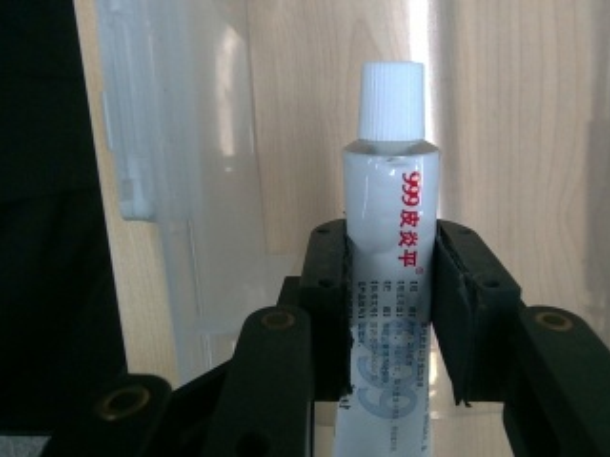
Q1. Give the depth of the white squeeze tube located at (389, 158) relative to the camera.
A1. Looks like 8.9 cm.

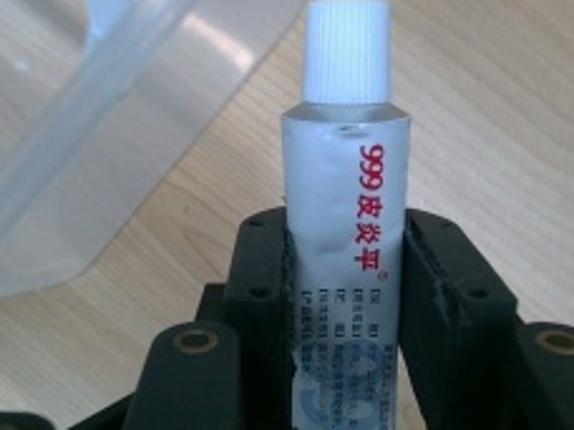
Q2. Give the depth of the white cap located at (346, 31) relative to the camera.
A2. Looks like 9.1 cm.

